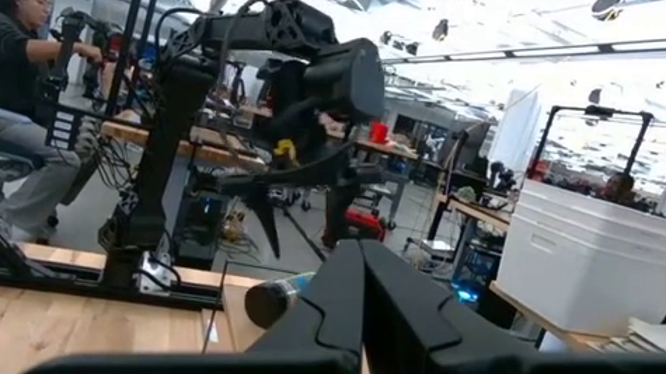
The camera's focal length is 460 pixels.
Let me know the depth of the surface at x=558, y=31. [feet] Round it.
The camera is 16 ft from the surface at x=558, y=31.
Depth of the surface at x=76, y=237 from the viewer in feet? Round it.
Roughly 9 ft.
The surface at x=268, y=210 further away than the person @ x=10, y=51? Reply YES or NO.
NO
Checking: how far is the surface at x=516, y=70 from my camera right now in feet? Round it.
It's roughly 17 ft from the lens.
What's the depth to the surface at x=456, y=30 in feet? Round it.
Estimated at 17 ft.
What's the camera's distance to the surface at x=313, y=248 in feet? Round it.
It's 13 ft away.
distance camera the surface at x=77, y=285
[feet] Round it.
I'd estimate 2 ft.
